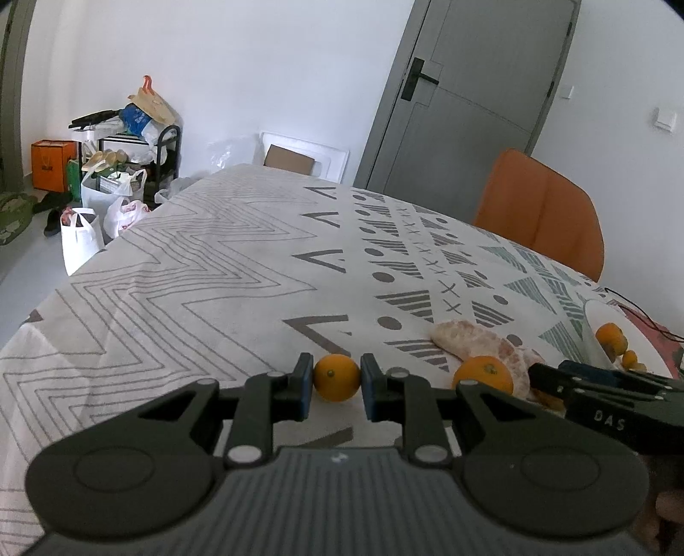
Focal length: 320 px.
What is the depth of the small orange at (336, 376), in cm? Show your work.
Physical size ≈ 2.2 cm
Opposite edges: (336, 353), (336, 402)
Size in pixels = 402 - 353 = 49 px
Depth = focal length × physical size / size in pixels = 320 × 2.2 / 49 = 14.4 cm
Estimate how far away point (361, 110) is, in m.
1.431
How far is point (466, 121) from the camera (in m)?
1.416
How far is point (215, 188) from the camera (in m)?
0.337
